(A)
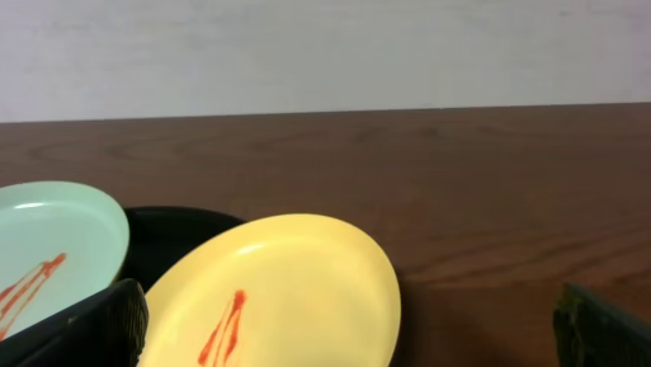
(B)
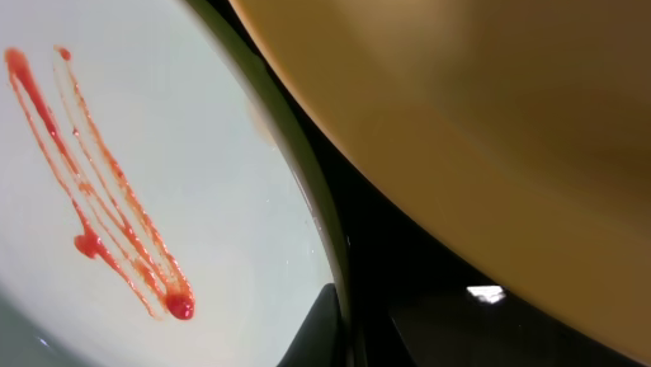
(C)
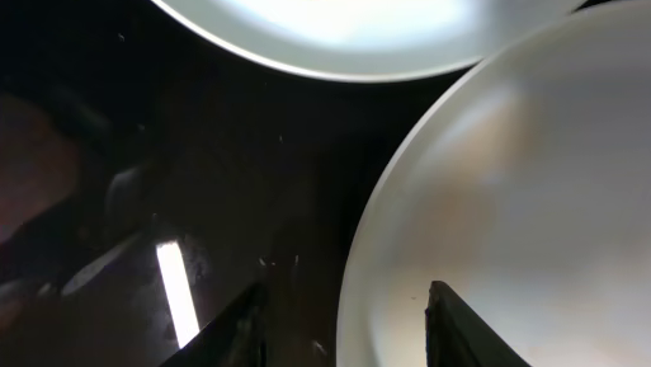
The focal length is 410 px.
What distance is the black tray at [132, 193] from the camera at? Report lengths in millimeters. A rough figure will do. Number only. 140
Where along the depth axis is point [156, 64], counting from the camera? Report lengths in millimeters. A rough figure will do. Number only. 138
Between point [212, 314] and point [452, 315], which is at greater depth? point [212, 314]
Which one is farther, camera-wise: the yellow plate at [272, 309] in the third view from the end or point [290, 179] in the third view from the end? point [290, 179] in the third view from the end
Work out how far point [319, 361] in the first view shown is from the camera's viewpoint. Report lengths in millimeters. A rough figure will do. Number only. 255
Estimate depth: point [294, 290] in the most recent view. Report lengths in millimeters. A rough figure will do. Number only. 137
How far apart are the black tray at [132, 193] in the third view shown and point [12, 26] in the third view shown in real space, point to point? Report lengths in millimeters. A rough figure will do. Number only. 69
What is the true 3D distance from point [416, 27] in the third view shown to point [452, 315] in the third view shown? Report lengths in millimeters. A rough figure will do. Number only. 85
